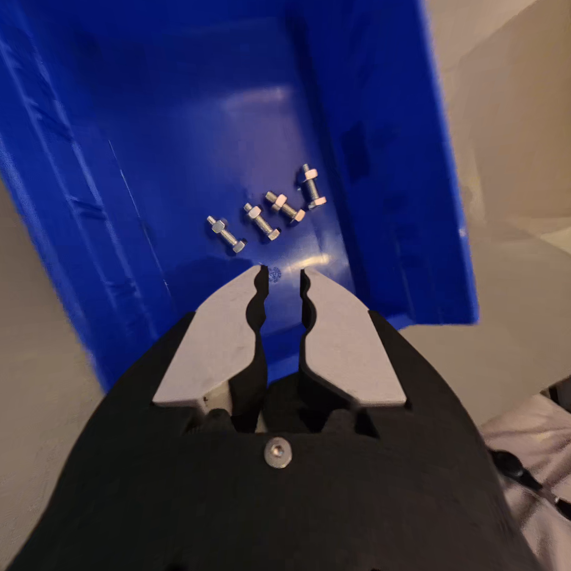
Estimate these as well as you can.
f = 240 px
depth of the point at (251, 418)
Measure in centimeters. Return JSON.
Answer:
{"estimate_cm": 23.1}
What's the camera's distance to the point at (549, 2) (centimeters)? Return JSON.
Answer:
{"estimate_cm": 26.0}
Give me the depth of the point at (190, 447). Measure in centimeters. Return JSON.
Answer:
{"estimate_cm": 5.1}
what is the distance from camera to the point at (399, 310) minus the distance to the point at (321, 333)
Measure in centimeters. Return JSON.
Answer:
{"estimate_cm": 13.1}
